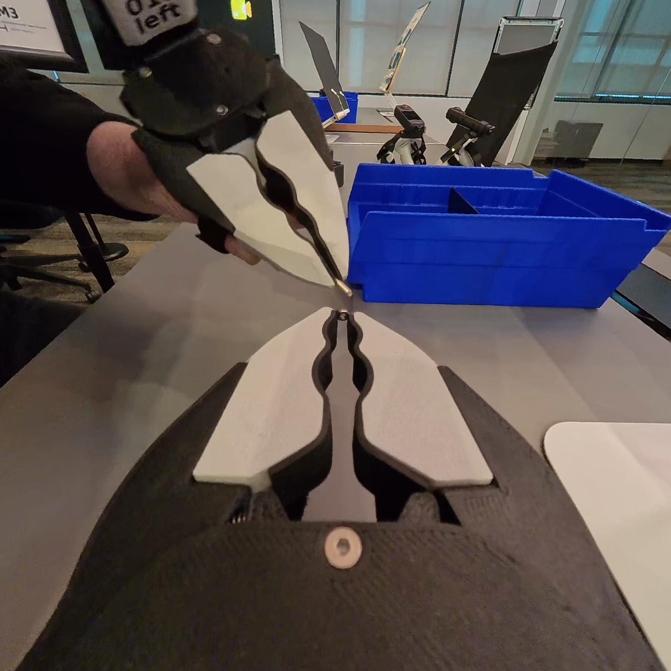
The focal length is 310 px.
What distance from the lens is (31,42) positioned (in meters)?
0.486

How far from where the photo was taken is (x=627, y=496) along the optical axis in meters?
0.177

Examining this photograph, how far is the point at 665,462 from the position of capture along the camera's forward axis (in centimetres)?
19.3

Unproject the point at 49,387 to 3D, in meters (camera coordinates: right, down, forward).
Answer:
(-0.217, 0.039, 0.242)

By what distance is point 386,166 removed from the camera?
1.387ft

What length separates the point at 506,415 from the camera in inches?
8.86

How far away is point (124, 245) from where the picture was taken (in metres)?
2.067

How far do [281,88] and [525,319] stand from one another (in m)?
0.301

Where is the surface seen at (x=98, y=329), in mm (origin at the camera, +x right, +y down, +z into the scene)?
(-222, -7, 297)

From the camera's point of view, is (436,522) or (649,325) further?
(649,325)

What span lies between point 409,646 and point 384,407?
0.046m

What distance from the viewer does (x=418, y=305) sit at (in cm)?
33.8

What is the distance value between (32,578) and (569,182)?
0.596 meters

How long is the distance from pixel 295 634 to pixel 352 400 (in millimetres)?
194

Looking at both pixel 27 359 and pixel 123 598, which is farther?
pixel 27 359

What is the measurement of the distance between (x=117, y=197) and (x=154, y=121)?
12.2 cm

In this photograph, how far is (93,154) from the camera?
226mm

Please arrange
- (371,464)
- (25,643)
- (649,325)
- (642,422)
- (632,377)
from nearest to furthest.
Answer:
(371,464) < (25,643) < (642,422) < (632,377) < (649,325)

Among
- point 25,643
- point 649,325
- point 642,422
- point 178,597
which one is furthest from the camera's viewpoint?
point 649,325

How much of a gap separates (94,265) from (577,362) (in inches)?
33.97

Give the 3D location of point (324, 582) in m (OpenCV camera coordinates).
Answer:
(-0.001, 0.037, 0.047)

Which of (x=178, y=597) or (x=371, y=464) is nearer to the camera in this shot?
(x=178, y=597)

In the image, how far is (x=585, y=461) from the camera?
19.3cm
